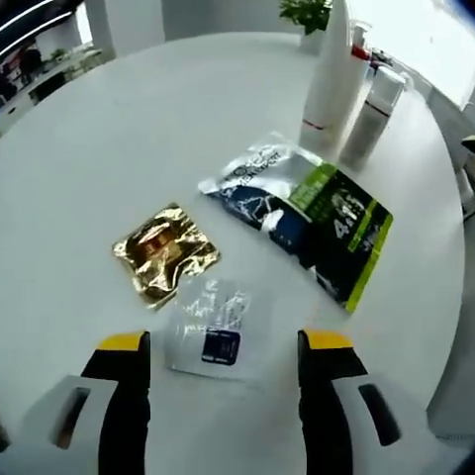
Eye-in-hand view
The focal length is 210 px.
Does the white tube come after or before the image centre in a left-to-right scan? -> After.
A person stands across from the camera looking straight at it. To that person, is the green-and-black pouch on the right or left side of the gold sachet seen at <165, 254>? -> Left.
After turning the image 90 degrees counterclockwise, is the white tube below or above the gold sachet seen at <165, 254>? -> Above.
If the items were listed from top to bottom as they appear in the image, would the gold sachet seen at <165, 254> come after the white tube? -> Yes.
With pixel rows counted downward from the top edge, which has the larger row number, the white tube or the gold sachet seen at <165, 254>? -> The gold sachet.
